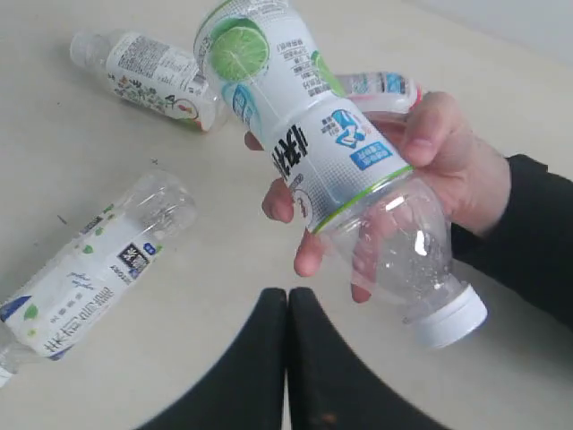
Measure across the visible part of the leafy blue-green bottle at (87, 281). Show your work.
Actual size ~ 6.1 cm
Opposite edges: (59, 251), (111, 306)
Size in the image = sqrt((111 - 59)**2 + (306 - 251)**2) = 76 px
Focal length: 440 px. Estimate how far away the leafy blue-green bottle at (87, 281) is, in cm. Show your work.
Depth = focal length * actual size / size in the image = 440 * 6.1 / 76 = 35.3 cm
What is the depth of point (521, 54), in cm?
60.1
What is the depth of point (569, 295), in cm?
30.0
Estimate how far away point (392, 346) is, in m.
0.41
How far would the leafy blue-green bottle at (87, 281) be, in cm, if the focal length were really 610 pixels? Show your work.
Depth = focal length * actual size / size in the image = 610 * 6.1 / 76 = 49.0 cm
